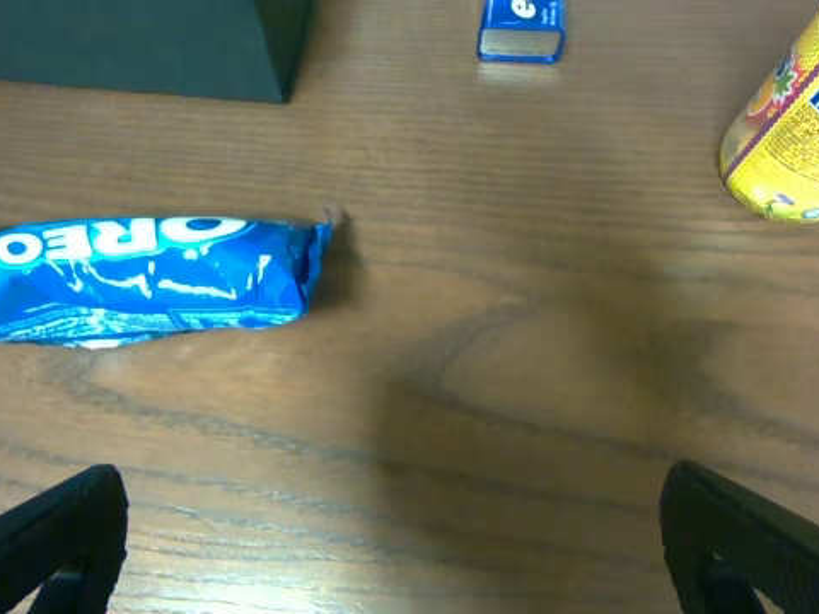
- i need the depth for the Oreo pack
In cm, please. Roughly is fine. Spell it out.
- eighteen centimetres
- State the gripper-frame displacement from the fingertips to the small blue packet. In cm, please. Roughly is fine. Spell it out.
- right by six centimetres, up by eight centimetres, forward by twenty-one centimetres
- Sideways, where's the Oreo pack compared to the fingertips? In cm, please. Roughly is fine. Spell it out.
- left by ten centimetres
